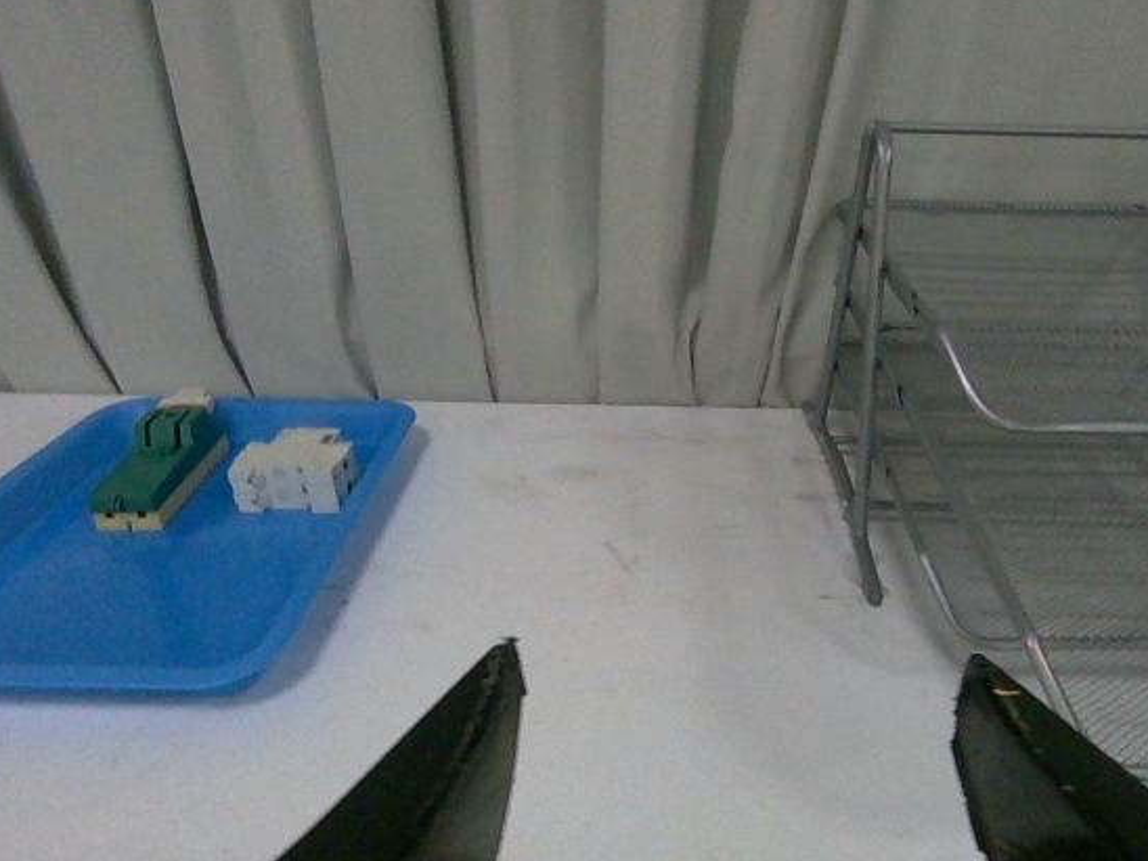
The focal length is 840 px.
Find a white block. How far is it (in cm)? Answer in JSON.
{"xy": [292, 472], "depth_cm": 58.1}
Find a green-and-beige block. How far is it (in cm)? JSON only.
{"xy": [156, 468], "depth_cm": 59.6}
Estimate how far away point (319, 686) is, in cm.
45.3
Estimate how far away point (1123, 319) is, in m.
0.689
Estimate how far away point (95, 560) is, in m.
0.547
